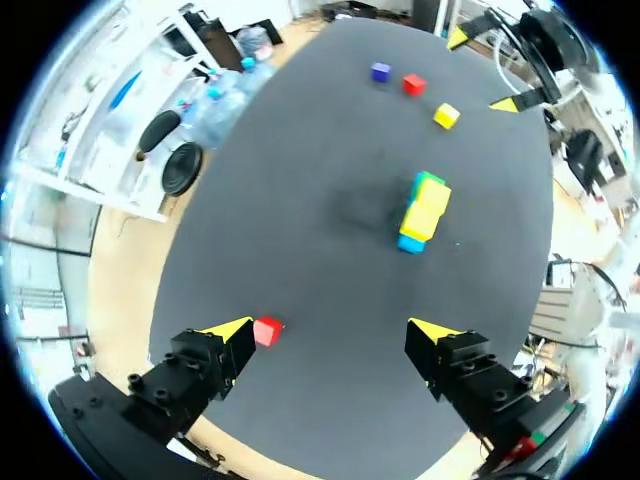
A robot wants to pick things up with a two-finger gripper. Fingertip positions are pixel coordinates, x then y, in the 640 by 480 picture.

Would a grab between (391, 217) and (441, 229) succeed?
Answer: Yes

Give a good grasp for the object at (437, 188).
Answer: [[398, 204], [440, 226]]

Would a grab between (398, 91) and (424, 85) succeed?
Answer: Yes

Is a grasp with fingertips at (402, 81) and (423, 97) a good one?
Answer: Yes

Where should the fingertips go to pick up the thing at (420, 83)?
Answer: [[401, 83], [424, 94]]

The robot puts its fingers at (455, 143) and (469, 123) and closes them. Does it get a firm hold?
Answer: No

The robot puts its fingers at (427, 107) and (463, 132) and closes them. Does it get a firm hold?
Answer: Yes

